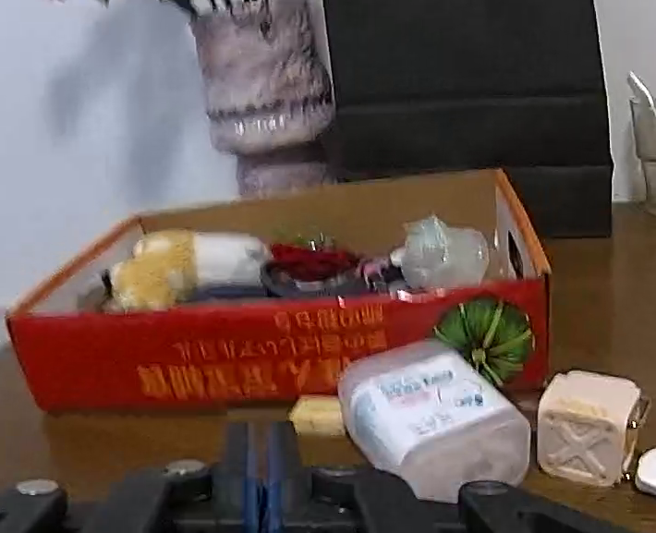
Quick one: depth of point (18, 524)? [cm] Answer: 7.3
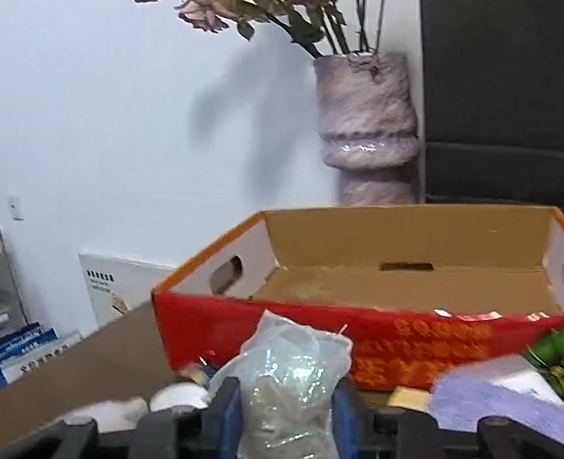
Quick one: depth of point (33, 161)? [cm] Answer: 129.3
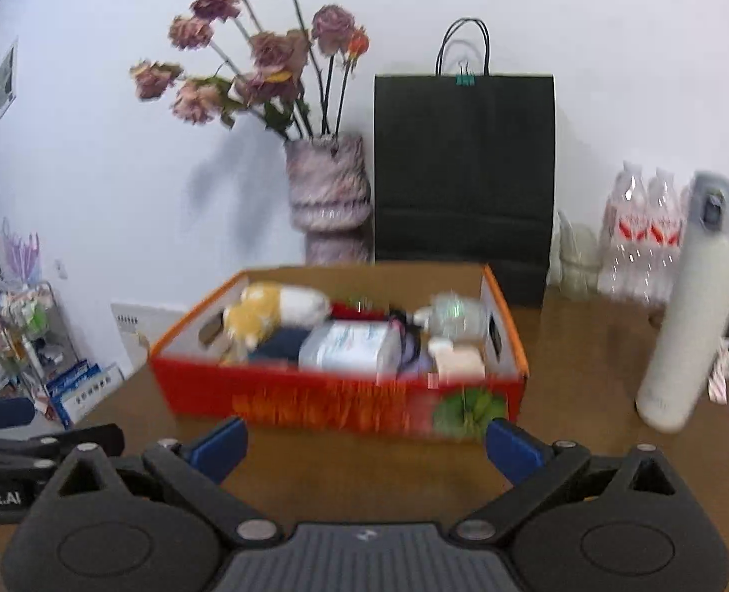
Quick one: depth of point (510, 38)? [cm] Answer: 44.5
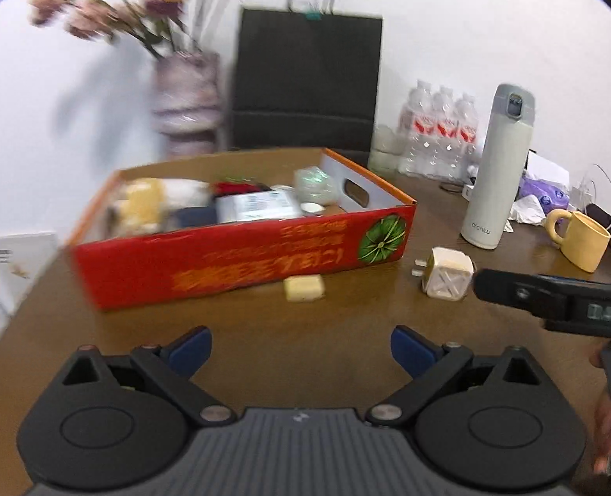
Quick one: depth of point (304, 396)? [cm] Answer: 17.6
